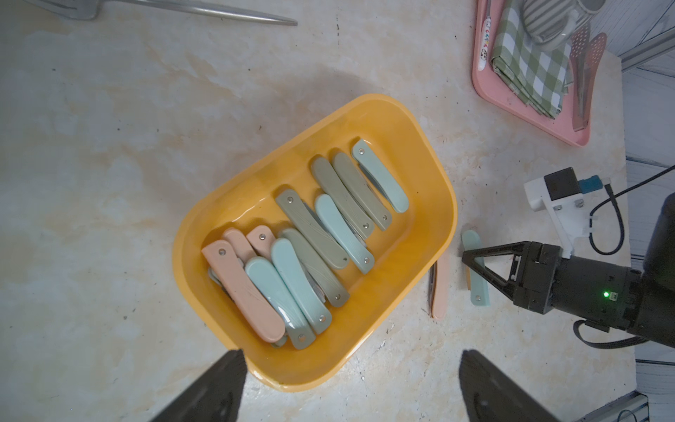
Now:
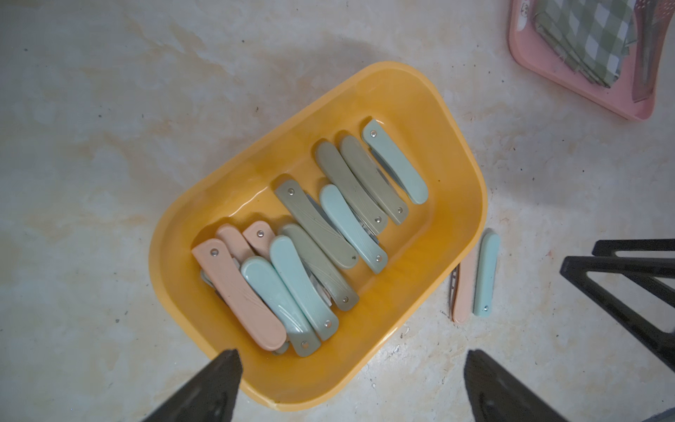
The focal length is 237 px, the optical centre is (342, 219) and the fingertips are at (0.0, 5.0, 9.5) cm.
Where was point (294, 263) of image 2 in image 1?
[292, 263]
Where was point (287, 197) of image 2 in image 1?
[286, 204]
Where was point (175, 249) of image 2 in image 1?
[190, 247]
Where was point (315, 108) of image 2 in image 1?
[313, 130]
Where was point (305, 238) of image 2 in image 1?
[302, 241]
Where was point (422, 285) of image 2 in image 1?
[403, 283]
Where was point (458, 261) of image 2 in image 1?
[433, 261]
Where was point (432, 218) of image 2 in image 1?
[412, 225]
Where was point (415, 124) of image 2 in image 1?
[396, 144]
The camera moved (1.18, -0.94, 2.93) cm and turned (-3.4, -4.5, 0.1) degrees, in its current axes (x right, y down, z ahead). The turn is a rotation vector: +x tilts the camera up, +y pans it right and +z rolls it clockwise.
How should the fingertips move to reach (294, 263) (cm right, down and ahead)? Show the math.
Same point in image 1: (292, 263)
Lens distortion: small
Corrected for the turn = (292, 263) rotated by (3.4, 4.5, -0.1) degrees = (312, 248)
Disparity in x = 312 - 294 = 18 px
Pixels from centre = 312 - 342 = -30 px
Depth = (focal length * move right - pixels from centre * move ahead) / disparity = (237 * 1.18 - (-30) * 2.93) / 18 = (279.66 - (-87.9)) / 18 = 367.56 / 18 = 20.4 cm
Right of the camera ≈ -4.2 cm
Down from the camera ≈ 3.5 cm
From the fingertips = (right, down, depth) - fingertips = (-4.2, 3.5, 20.4) - (0.0, 5.0, 9.5) = (-4.2, -1.5, 10.9) cm
Between the fingers? no
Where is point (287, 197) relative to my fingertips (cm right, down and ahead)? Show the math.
Same point in image 1: (286, 204)
Lens distortion: small
Corrected for the turn = (286, 204) rotated by (3.4, 4.5, -0.1) degrees = (305, 190)
Disparity in x = 305 - 287 = 18 px
Pixels from centre = 305 - 342 = -37 px
Depth = (focal length * move right - pixels from centre * move ahead) / disparity = (237 * 1.18 - (-37) * 2.93) / 18 = (279.66 - (-108.41)) / 18 = 388.07 / 18 = 21.6 cm
Right of the camera = (x - centre x) * depth / focal length = (287 - 342) * 21.6 / 237 = -5.0 cm
Down from the camera = (y - centre y) * depth / focal length = (197 - 219) * 21.6 / 237 = -2.0 cm
From the fingertips = (right, down, depth) - fingertips = (-5.0, -2.0, 21.6) - (0.0, 5.0, 9.5) = (-5.0, -7.0, 12.1) cm
Between the fingers? no
